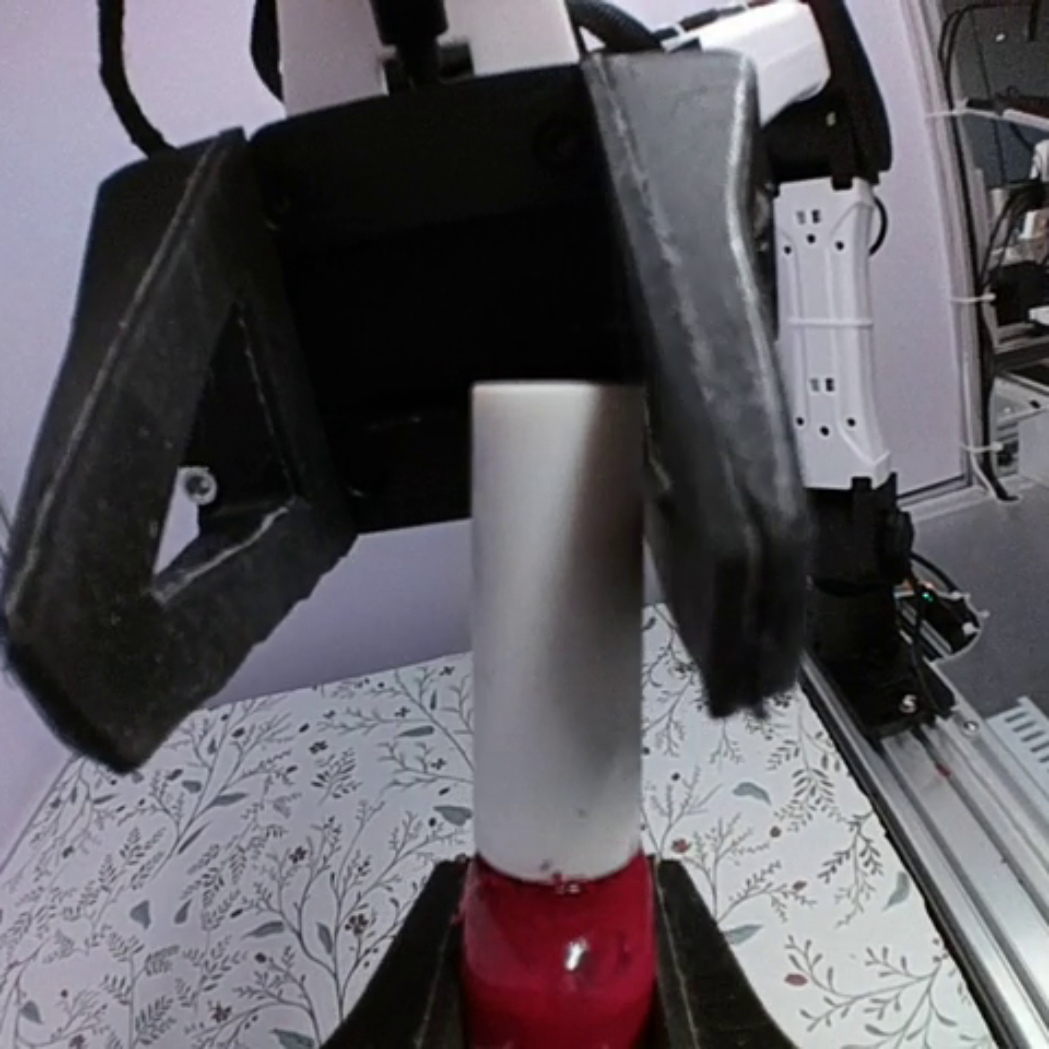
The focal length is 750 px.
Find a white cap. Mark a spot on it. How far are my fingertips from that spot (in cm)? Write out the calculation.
Where the fingertips would meet: pixel (556, 892), depth ≈ 9.4 cm
White cap: pixel (558, 446), depth ≈ 5.7 cm
Ahead = object depth - fingertip depth = 5.7 - 9.4 = -3.7 cm
Right of the fingertips ≈ 0.0 cm
Down from the fingertips ≈ -5.7 cm
Distance = sqrt(ahead^2 + right^2 + down^2) = sqrt((-3.7)^2 + 0.0^2 + (-5.7)^2) = 6.8 cm
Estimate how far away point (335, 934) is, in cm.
40.1
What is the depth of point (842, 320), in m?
0.418
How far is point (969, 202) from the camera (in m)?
0.592
